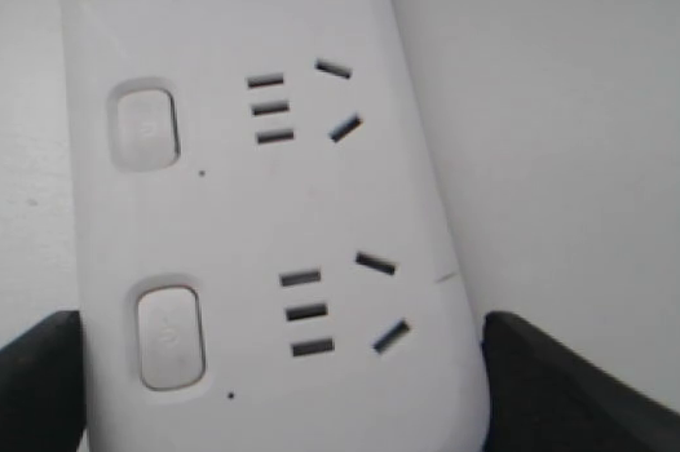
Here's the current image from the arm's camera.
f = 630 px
Q1. Tell me the width of the end switch at x=171, y=337 in the real world. [metres]
A1. 0.011

Q2. Give me the longest visible dimension of the end switch at x=171, y=337. [metres]
A2. 0.017

Q3. From this vantage point, how far off is the end switch at x=171, y=337 in metres?
A3. 0.109

